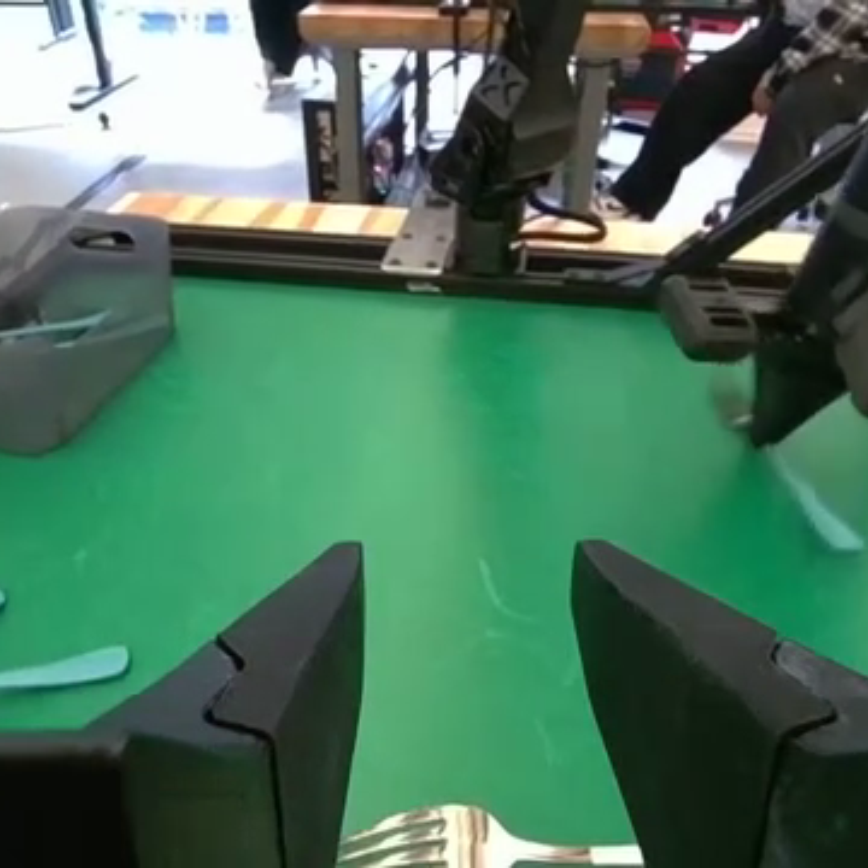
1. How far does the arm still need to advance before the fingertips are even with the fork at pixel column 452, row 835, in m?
approx. 0.120 m
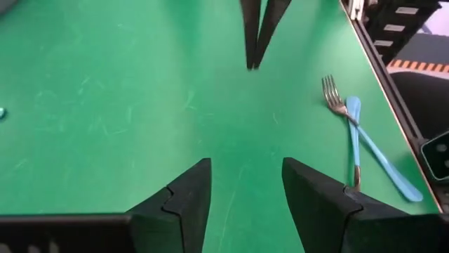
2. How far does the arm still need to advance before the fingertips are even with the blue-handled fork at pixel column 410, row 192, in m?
approx. 0.101 m
